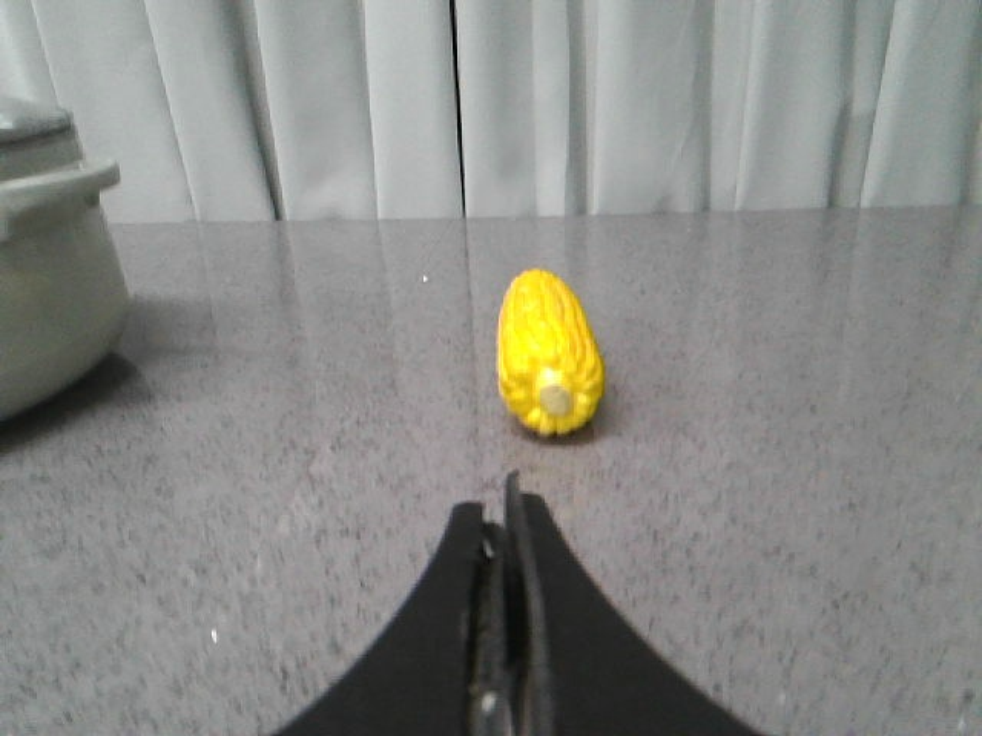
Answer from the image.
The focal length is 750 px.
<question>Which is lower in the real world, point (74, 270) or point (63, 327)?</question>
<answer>Point (63, 327).</answer>
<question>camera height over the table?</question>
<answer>About 7.2 inches.</answer>
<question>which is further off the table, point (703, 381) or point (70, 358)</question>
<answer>Point (70, 358).</answer>
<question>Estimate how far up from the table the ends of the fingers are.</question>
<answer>About 4.3 inches.</answer>
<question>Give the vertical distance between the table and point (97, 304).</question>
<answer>About 2.0 inches.</answer>
